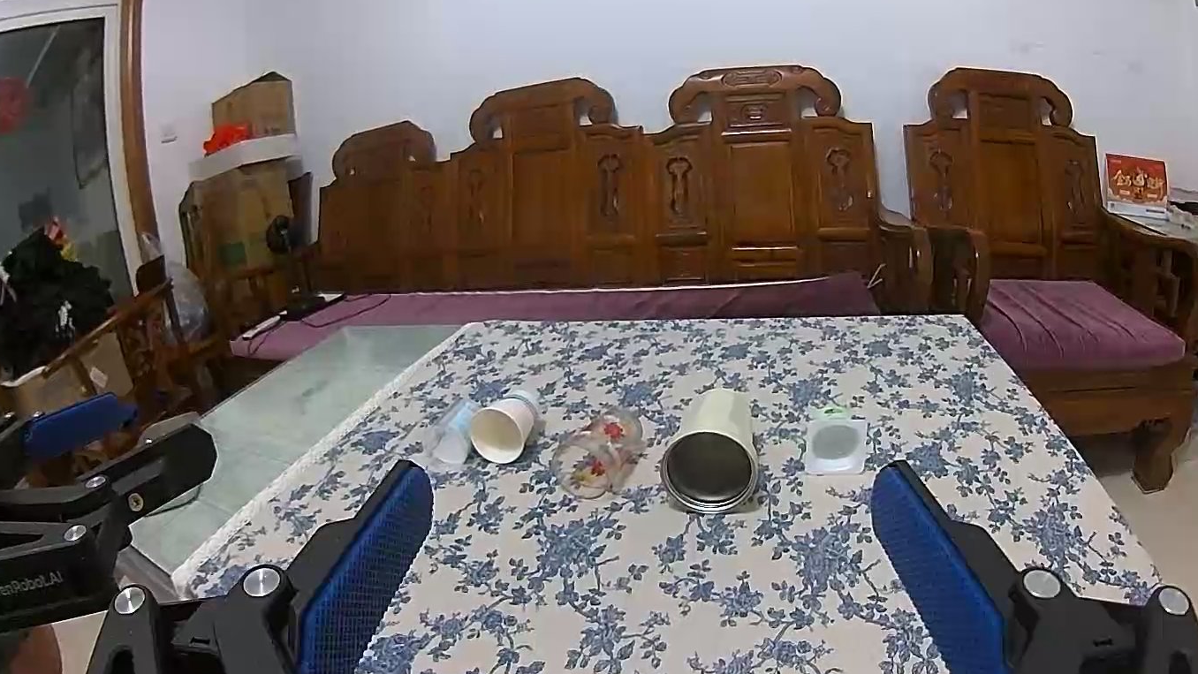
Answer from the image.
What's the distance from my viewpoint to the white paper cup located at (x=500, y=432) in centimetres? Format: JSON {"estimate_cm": 60.7}
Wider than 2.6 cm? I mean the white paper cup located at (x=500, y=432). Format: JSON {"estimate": true}
